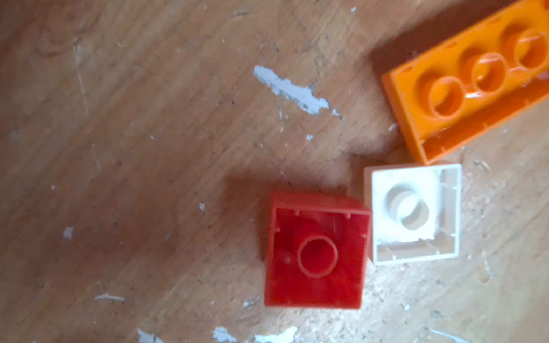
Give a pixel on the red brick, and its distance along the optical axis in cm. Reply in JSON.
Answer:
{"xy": [315, 252], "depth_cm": 11.1}

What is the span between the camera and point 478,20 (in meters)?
0.124

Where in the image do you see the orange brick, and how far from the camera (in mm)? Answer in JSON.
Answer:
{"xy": [487, 68], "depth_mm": 120}

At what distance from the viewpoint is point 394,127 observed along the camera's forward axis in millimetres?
127

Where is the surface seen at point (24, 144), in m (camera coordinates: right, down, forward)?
(-0.082, -0.008, 0.119)

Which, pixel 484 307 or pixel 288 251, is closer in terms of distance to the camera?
pixel 288 251

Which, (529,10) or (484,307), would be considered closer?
(529,10)

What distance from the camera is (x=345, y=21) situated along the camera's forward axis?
121 millimetres

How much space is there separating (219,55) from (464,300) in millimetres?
131

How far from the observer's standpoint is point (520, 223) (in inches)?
5.31

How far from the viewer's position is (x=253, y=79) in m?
0.121

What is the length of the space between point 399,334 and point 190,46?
13.0cm

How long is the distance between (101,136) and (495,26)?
0.451 ft

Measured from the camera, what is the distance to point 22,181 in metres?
0.121

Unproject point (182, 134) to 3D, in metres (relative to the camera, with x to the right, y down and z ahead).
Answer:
(-0.031, -0.011, 0.122)

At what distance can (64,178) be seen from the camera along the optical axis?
12.1 centimetres

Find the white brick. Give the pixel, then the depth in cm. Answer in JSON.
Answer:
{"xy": [414, 213], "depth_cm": 12.2}

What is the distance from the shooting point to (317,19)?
0.120 meters

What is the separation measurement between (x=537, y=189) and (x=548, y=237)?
0.020 meters
